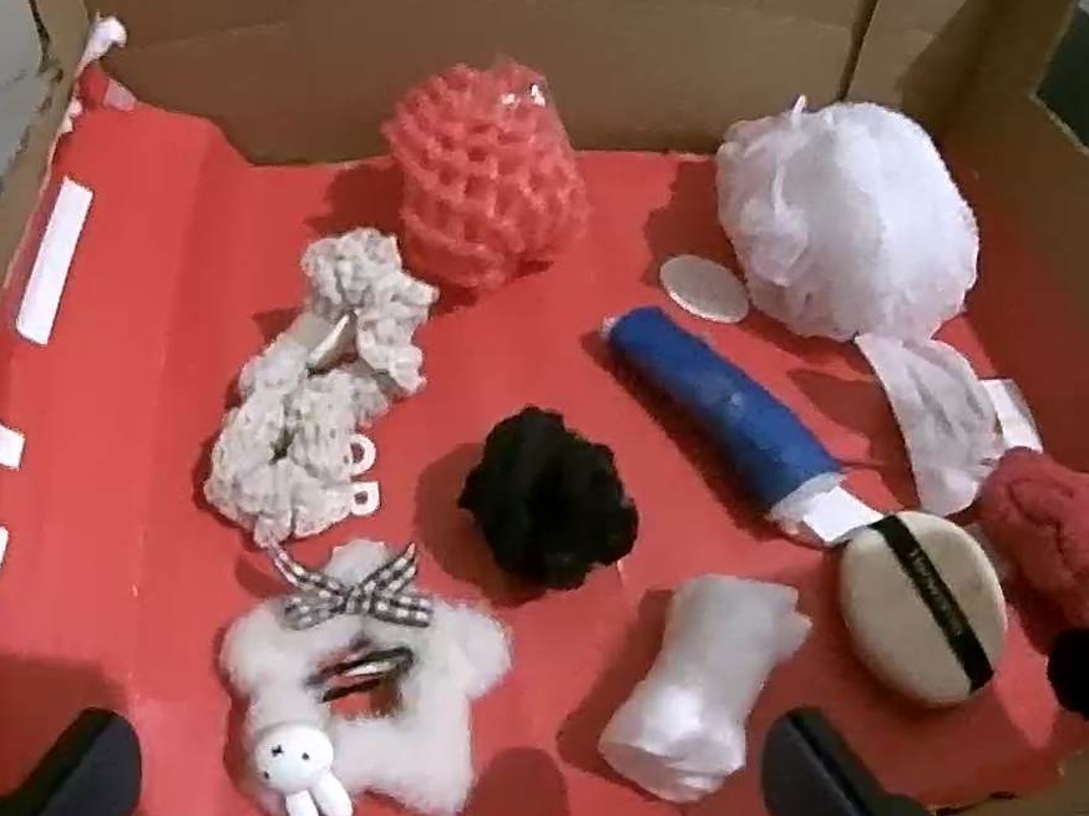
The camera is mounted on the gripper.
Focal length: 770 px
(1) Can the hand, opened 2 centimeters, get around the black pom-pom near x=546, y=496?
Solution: no
